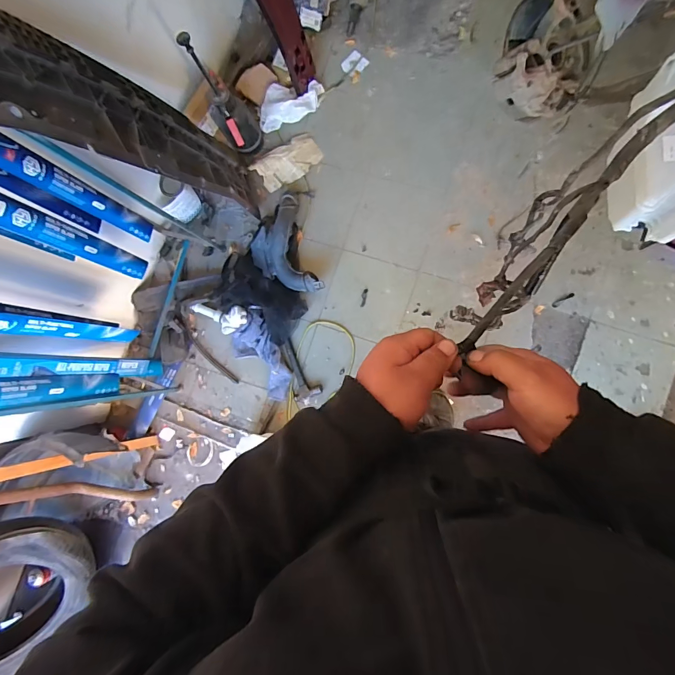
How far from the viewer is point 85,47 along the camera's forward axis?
1097 millimetres

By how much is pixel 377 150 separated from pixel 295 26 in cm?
49.8

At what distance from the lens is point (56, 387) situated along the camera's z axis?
0.989 meters

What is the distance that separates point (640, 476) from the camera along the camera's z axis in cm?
28.7

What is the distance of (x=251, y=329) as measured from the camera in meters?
1.425

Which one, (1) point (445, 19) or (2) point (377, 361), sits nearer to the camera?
(2) point (377, 361)

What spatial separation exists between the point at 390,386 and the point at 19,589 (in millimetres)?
1965

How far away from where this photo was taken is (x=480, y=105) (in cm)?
140.8

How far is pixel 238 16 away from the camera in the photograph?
1.565 meters

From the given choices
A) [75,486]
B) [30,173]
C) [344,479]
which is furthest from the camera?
[75,486]

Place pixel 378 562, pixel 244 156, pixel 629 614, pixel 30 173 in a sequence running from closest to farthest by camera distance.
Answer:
pixel 629 614
pixel 378 562
pixel 30 173
pixel 244 156

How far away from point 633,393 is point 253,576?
1.455 m

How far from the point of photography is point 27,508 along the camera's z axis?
1344mm

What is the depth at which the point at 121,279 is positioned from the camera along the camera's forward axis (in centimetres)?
138.5

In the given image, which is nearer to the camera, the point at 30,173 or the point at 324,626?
the point at 324,626

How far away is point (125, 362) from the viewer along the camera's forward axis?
4.252 feet

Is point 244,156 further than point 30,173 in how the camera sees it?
Yes

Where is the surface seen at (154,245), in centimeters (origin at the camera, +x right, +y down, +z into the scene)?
(-72.1, -36.2, 151.7)

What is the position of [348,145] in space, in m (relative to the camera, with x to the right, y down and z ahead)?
(0.045, -0.787, 1.578)

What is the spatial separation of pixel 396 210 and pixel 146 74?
940 mm

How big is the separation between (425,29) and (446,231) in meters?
0.822

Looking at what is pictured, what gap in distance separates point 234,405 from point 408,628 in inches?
53.49

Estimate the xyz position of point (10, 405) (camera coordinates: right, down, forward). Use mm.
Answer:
(-741, 153, 873)
